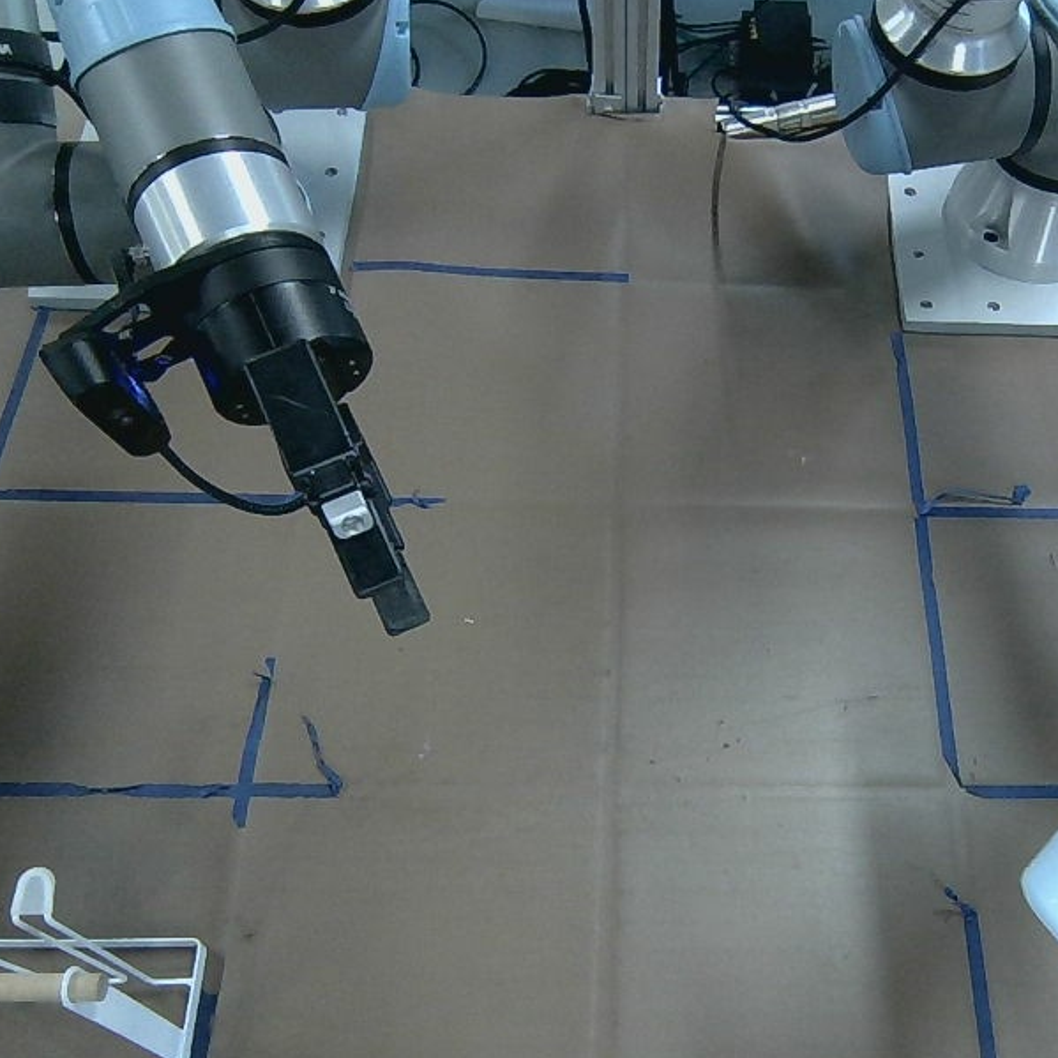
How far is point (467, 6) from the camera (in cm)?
231.6
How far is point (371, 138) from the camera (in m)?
1.16
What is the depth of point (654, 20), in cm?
110.8
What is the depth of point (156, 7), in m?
0.56
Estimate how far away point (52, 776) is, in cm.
83.7
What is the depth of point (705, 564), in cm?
94.6
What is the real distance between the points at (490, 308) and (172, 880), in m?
0.54
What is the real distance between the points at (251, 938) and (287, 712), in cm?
15.8
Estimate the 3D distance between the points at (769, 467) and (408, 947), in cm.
45.9
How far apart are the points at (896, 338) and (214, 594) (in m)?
0.60
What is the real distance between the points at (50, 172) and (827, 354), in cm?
60.7
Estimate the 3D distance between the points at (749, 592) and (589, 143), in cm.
50.5
